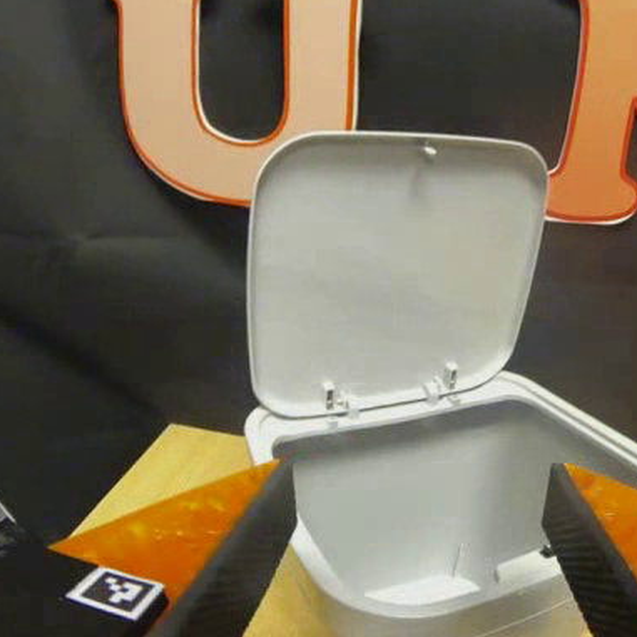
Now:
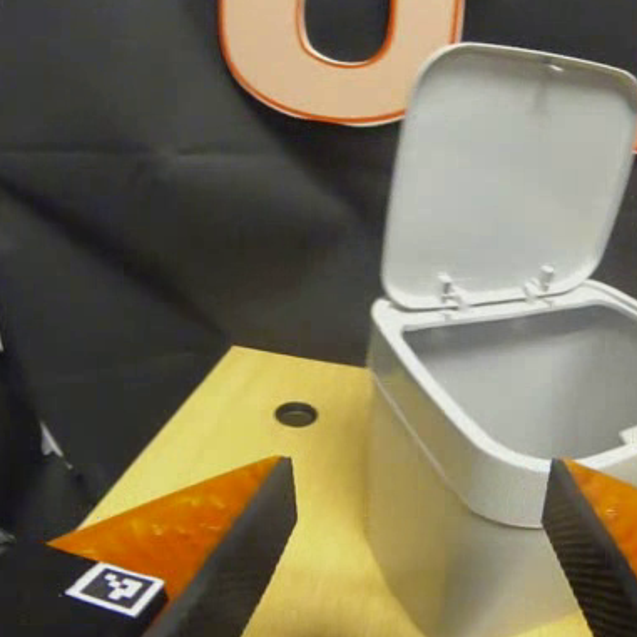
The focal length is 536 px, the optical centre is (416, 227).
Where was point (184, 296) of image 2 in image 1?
[112, 375]
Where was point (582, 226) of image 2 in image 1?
[486, 317]
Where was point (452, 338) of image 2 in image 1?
[350, 441]
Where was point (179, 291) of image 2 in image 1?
[107, 370]
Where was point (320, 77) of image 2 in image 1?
[219, 156]
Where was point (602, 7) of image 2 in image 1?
[515, 60]
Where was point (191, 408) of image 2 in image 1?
[124, 489]
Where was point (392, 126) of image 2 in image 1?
hidden
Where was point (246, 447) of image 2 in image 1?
hidden
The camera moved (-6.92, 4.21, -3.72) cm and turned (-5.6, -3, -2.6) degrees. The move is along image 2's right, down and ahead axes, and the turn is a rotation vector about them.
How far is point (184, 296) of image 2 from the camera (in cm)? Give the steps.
Match in image 1: (112, 375)
Lens distortion: too large to triangulate
Depth ≈ 74.9 cm
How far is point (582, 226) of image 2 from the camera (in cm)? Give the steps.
Match in image 1: (486, 317)
Lens distortion: too large to triangulate
Depth ≈ 44.4 cm
